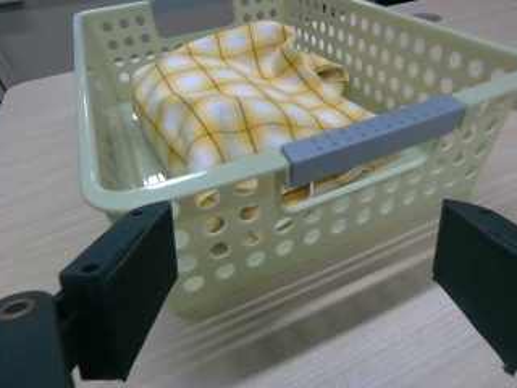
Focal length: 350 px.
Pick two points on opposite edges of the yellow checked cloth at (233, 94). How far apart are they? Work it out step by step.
Real span: about 16.0 cm
Edges: (143, 126), (330, 62)
Span in pixels = sqrt((330 - 143)^2 + (126 - 62)^2) = 198 px
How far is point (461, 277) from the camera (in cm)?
8.7
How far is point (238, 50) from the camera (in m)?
0.307
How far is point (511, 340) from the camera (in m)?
0.071
